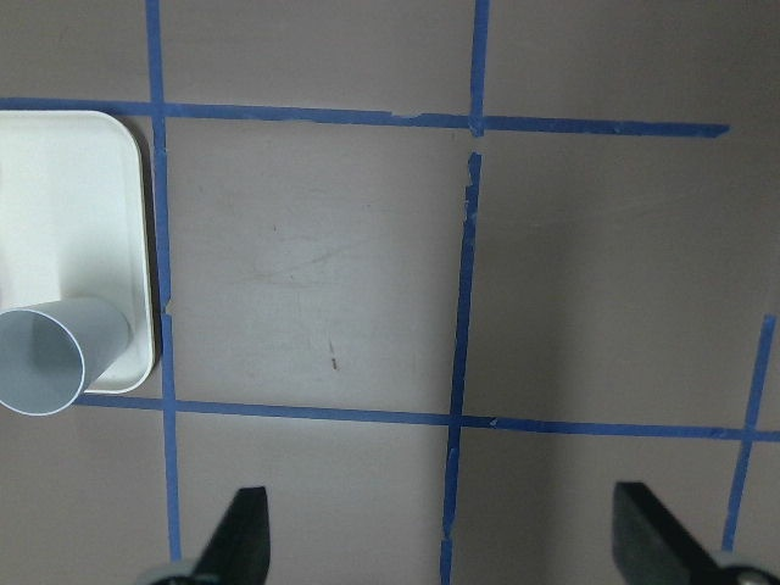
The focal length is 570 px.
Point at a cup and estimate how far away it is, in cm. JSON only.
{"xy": [57, 346], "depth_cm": 44.4}
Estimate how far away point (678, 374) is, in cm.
45.5
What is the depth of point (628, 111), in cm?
41.4
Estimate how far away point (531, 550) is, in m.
0.49
